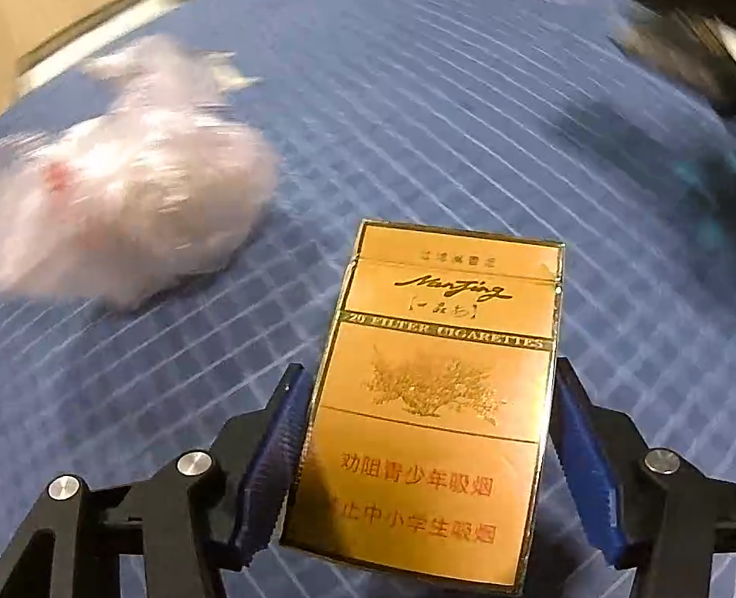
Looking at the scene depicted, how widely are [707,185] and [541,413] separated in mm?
166

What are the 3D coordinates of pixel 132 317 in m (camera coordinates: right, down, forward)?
(-0.102, 0.011, 0.188)

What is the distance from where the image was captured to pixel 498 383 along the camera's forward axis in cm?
10.3

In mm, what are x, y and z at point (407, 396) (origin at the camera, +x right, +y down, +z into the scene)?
(9, 22, 107)

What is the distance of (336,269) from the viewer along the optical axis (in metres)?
0.19

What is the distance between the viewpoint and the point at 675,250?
166 millimetres

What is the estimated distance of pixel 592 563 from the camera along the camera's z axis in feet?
0.38

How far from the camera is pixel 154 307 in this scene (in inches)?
7.48

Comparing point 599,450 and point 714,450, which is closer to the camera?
point 599,450

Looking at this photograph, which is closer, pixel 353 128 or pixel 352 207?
pixel 352 207

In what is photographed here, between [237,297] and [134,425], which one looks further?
[237,297]

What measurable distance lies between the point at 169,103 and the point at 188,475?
0.573ft

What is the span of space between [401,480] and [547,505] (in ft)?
0.20

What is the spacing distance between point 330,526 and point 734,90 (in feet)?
0.64

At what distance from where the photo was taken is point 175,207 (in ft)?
0.54

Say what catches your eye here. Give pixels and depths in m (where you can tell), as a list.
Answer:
- gold cigarette pack [435, 398]: 0.105 m
- crumpled clear plastic bag [119, 181]
- blue checked tablecloth [428, 104]: 0.232 m

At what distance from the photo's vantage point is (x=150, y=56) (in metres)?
0.22

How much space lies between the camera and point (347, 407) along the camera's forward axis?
0.11 meters
